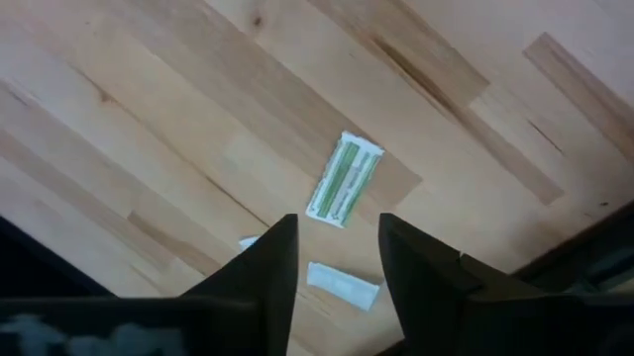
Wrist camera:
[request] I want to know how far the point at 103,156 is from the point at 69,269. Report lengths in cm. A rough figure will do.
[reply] 15
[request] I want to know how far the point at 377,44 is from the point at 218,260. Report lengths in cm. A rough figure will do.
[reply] 19
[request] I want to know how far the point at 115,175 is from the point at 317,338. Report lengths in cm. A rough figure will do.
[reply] 20
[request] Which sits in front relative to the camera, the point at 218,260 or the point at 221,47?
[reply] point at 221,47
